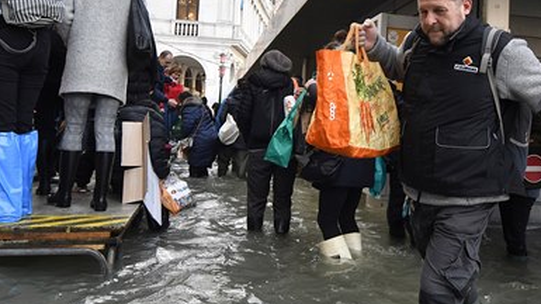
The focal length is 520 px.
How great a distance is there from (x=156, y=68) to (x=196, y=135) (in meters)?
5.51

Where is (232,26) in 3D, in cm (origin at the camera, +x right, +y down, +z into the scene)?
(-247, -831, 3442)

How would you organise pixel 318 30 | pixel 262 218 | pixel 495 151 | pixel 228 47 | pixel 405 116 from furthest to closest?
pixel 228 47 → pixel 318 30 → pixel 262 218 → pixel 405 116 → pixel 495 151

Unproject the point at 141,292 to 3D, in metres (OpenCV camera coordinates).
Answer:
(-0.77, 0.83, 3.27)

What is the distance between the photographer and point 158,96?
6.19 m

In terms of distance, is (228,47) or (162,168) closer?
(162,168)

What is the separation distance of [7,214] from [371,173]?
8.18 ft

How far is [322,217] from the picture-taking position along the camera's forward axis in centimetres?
414

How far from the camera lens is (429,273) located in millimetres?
2323

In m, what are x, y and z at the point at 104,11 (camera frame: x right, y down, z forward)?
(-1.18, -1.00, 3.80)

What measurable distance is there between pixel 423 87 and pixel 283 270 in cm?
195

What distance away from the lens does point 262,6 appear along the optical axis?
50836 millimetres

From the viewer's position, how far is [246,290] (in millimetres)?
3415

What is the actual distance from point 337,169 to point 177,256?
1.40 meters

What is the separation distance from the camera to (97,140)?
3.96m

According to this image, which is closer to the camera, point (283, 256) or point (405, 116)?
point (405, 116)

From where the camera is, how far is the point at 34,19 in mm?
3343

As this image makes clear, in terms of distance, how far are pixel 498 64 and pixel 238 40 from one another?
3367 centimetres

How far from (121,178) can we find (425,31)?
2.99m

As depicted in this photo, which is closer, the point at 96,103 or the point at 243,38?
the point at 96,103

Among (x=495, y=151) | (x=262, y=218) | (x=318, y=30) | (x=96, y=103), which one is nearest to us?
(x=495, y=151)

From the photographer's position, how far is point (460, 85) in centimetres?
232

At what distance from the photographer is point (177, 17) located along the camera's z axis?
114 ft
